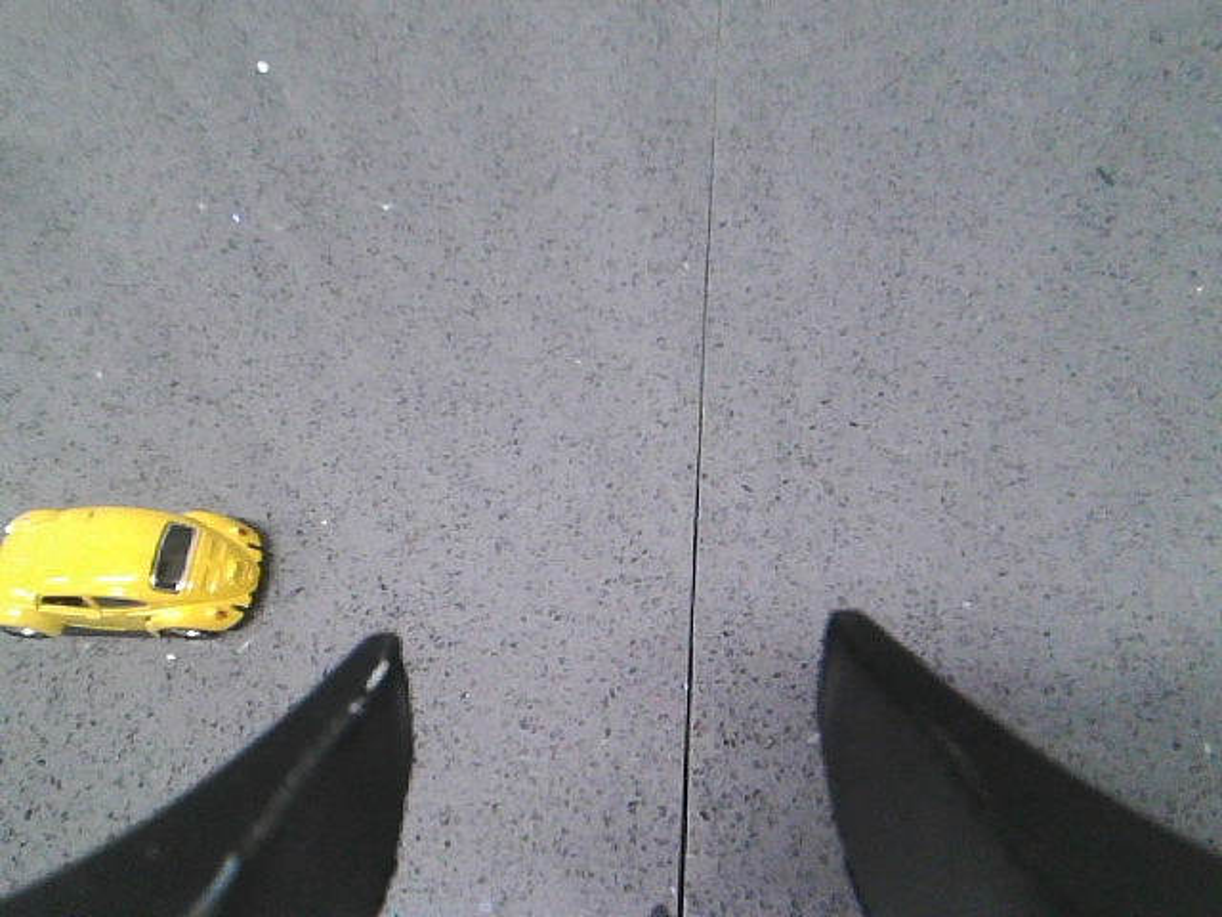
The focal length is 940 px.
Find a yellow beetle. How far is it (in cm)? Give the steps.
Position in the image: (96, 568)
Opposite edges: (130, 628), (132, 508)
Span in pixels = √((132 − 130)² + (628 − 508)²) = 120 px
True span ≈ 4.4 cm
Depth = focal length × true span ÷ span in pixels = 940 × 4.4 ÷ 120 = 34.5 cm
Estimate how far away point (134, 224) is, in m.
0.47
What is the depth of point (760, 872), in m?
0.30
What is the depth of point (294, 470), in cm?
38.9
